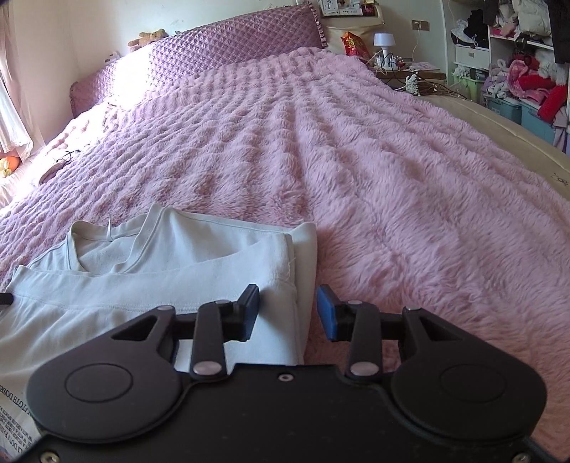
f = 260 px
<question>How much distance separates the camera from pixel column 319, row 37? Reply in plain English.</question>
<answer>The scene depth at pixel column 319, row 37 is 142.4 centimeters.</answer>
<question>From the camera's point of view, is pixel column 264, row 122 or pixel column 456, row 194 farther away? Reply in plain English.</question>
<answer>Of pixel column 456, row 194 and pixel column 264, row 122, the one sitting further away is pixel column 264, row 122.</answer>
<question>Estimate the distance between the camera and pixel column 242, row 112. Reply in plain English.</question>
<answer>The scene depth at pixel column 242, row 112 is 71.8 centimeters.</answer>
